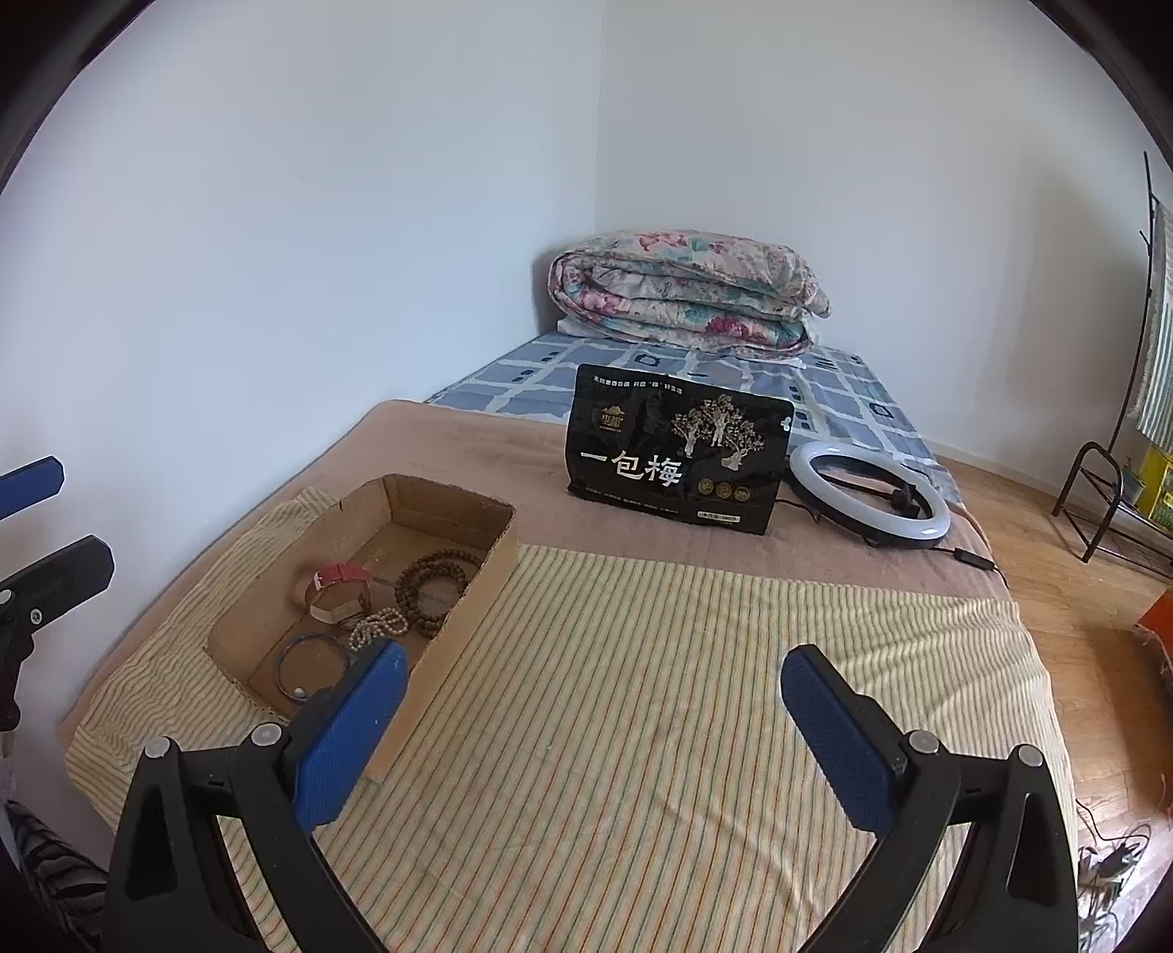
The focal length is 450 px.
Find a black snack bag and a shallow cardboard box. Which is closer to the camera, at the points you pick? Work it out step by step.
Black snack bag: at (675, 459), depth: about 47.5 cm
Shallow cardboard box: at (476, 589), depth: about 33.1 cm
Comparison: 33.1 < 47.5
Closer: shallow cardboard box
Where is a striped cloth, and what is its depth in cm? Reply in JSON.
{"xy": [660, 697], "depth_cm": 31.1}
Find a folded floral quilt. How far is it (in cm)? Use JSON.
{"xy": [690, 294], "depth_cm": 106.3}
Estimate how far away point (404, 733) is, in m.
0.262
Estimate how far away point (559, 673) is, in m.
0.328
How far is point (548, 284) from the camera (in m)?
1.201
